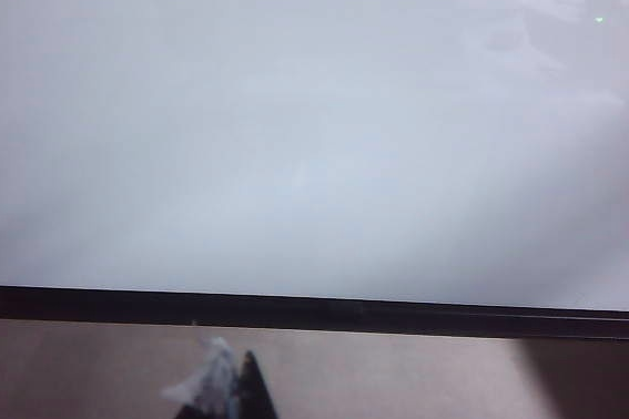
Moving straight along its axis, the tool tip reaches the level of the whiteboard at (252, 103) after 30 cm.
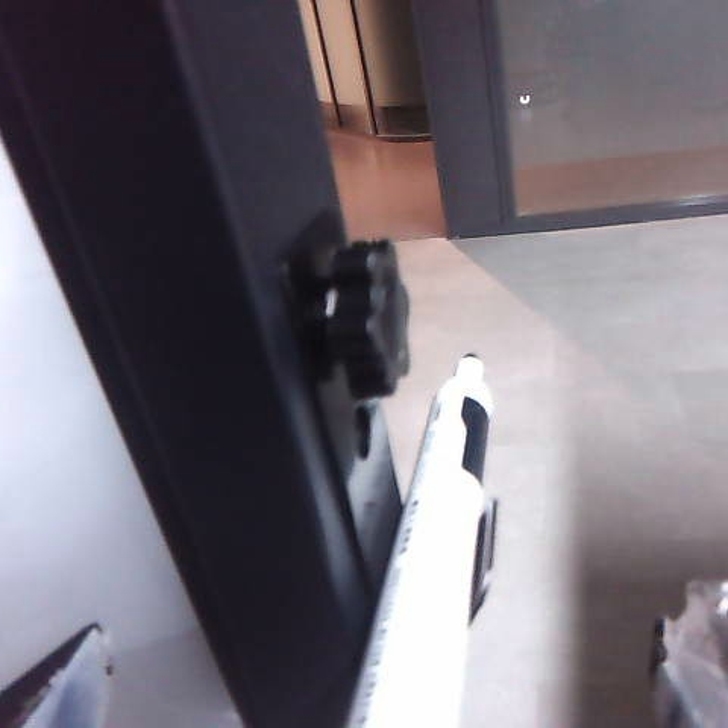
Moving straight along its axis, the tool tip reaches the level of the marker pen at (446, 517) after 3 cm.
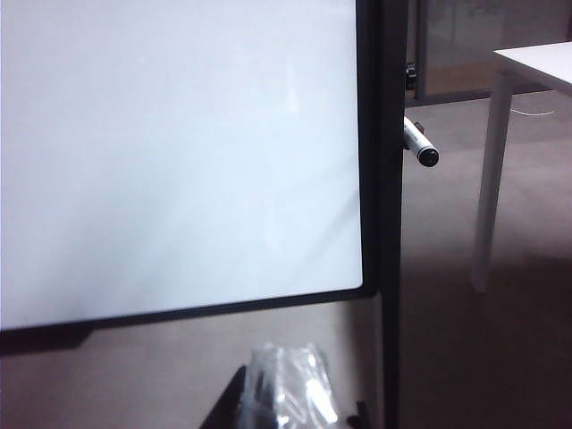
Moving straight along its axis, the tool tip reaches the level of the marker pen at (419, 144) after 27 cm.
